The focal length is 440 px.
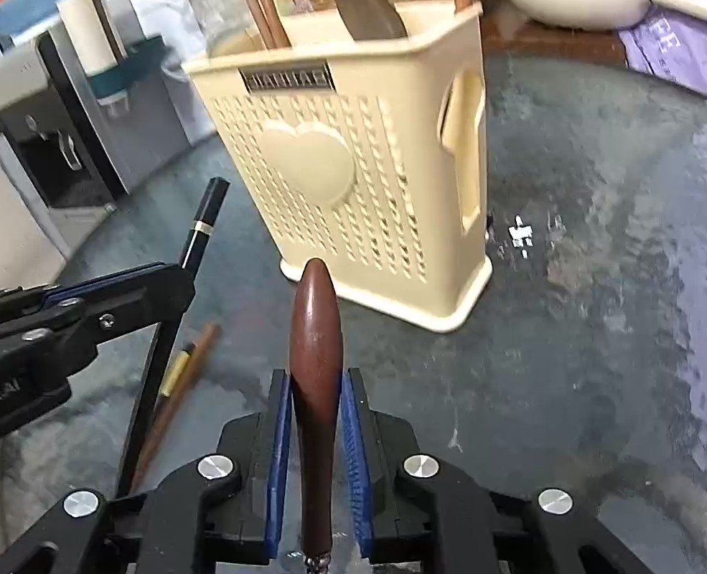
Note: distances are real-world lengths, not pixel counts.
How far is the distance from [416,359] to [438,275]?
4.8 cm

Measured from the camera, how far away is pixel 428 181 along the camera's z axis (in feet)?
0.569

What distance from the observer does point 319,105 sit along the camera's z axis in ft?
0.559

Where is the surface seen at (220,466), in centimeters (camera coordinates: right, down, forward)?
(-2.5, 3.5, 7.8)

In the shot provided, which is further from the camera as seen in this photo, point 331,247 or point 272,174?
point 331,247

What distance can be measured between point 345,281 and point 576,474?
0.170 metres

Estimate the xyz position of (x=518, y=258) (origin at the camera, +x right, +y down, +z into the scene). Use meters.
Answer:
(0.105, -0.017, 0.267)

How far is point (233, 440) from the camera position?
0.090 meters

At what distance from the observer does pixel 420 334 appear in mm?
245

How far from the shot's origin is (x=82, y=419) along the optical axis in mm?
248

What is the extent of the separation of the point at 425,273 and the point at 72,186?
1.006 metres

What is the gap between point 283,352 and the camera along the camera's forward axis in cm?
25.7

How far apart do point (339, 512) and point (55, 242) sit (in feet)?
3.778

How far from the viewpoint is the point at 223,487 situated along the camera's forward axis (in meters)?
0.074

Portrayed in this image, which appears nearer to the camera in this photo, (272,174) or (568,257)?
(272,174)

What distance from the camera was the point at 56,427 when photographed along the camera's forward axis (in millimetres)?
246
